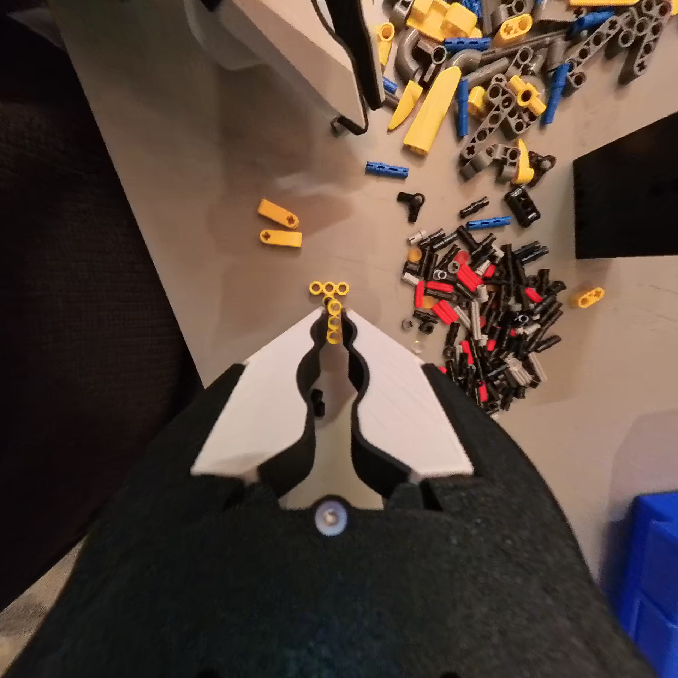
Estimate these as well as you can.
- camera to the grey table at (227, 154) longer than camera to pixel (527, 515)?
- yep
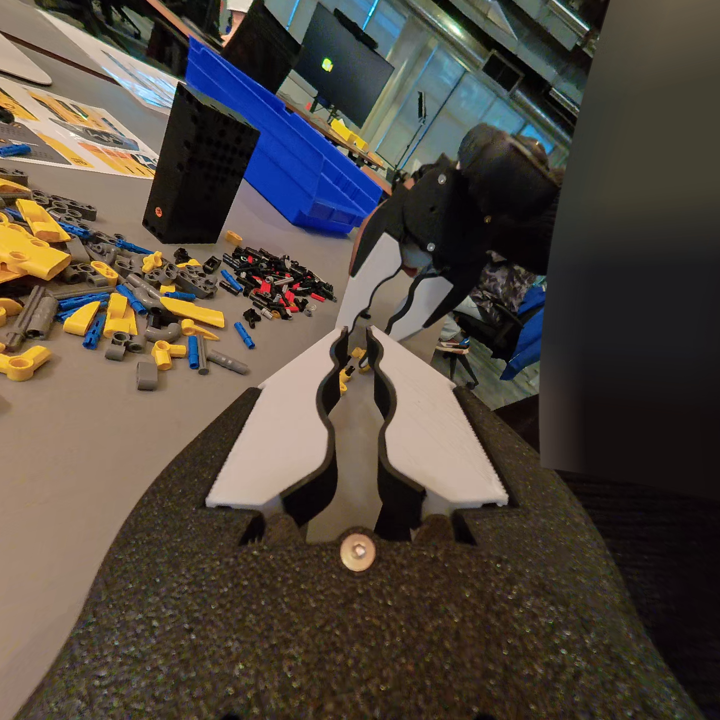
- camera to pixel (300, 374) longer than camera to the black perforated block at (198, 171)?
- nope
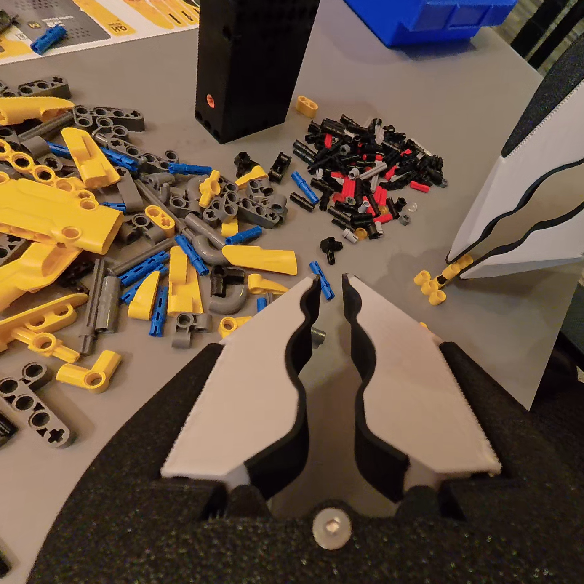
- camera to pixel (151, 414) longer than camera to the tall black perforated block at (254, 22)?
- nope
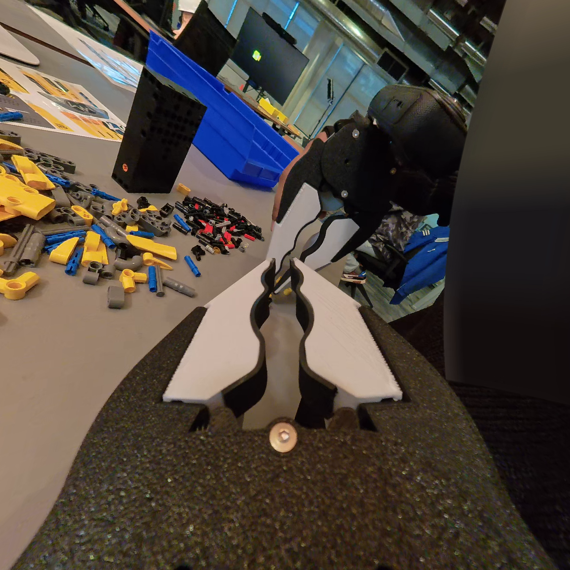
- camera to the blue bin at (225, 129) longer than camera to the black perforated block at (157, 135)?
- yep
